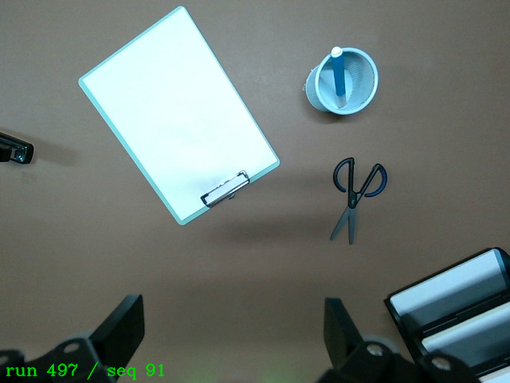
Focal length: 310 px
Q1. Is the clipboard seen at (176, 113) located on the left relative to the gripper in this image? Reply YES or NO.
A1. YES

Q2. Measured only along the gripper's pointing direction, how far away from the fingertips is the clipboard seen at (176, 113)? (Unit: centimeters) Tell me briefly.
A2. Roughly 39.3 centimetres.

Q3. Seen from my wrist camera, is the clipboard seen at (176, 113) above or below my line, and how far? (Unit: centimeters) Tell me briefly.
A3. Just 15.4 centimetres up.

